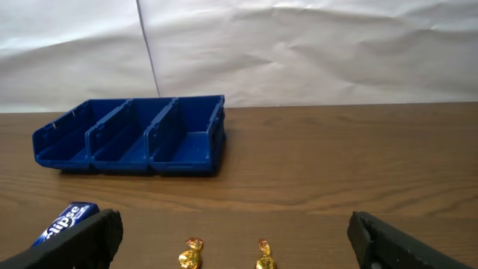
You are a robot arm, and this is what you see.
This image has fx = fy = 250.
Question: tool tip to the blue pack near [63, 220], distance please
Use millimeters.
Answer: 304 millimeters

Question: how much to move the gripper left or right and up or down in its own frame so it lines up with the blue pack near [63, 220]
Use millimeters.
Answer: 218 millimeters to the left / 160 millimeters down

